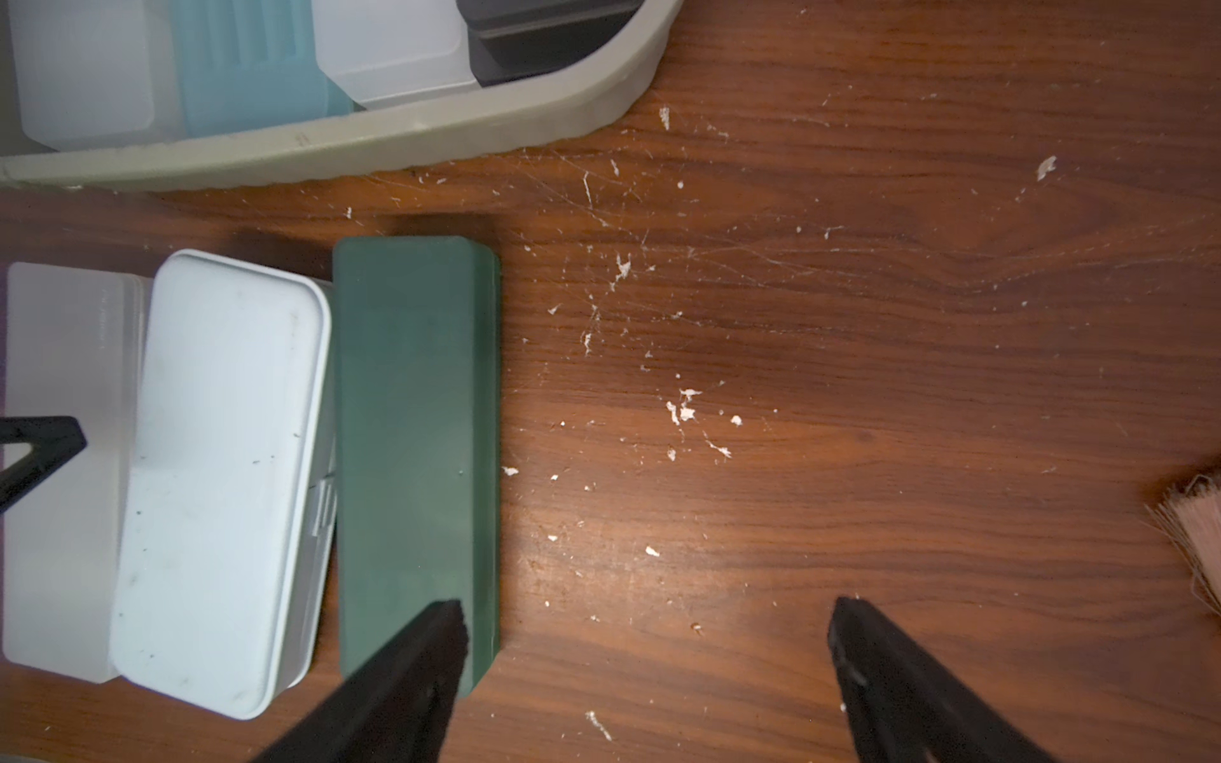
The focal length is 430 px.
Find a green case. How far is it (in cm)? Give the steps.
Pixel: (409, 430)
Edge pixels: (336, 467), (499, 466)
Size in pixels = √((499 - 336)² + (467 - 466)²) = 163 px
Physical size ≈ 7.6 cm
Depth = focal length · physical size / size in pixels = 430 · 7.6 / 163 = 20.0 cm
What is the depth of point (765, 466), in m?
0.20
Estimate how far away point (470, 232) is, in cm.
21.7
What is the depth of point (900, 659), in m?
0.07
